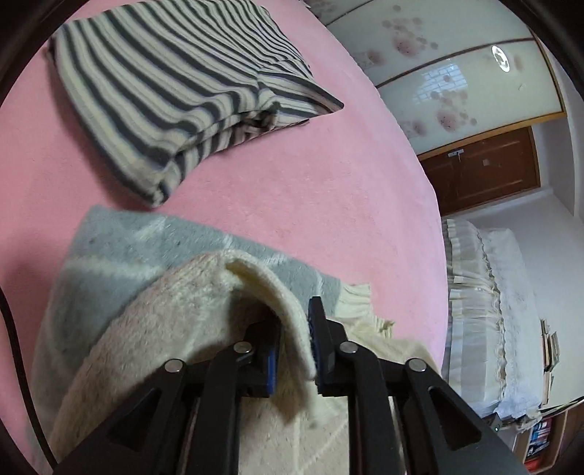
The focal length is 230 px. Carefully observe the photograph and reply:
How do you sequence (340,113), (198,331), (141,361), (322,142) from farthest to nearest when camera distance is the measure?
(340,113) > (322,142) > (198,331) > (141,361)

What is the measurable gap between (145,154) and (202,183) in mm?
56

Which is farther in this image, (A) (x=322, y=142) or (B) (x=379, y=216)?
(B) (x=379, y=216)

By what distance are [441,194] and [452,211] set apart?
29.1 cm

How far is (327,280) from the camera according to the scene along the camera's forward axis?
0.584 ft

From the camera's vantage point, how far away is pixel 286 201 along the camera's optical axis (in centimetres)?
19.1

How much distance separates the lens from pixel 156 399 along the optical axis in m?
0.050

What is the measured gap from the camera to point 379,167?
1.378ft

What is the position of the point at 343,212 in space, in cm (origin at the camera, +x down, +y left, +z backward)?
(-4.1, -6.1, -25.6)

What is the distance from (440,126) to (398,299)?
1.840 meters

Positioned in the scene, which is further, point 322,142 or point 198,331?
point 322,142

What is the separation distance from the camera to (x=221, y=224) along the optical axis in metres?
0.140

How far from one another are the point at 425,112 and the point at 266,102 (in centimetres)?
193.7

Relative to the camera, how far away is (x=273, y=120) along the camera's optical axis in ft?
0.432

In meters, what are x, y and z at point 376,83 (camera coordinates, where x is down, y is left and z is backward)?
(-1.323, -0.690, -1.361)

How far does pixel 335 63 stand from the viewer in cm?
52.2

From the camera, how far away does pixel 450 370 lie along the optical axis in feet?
2.678
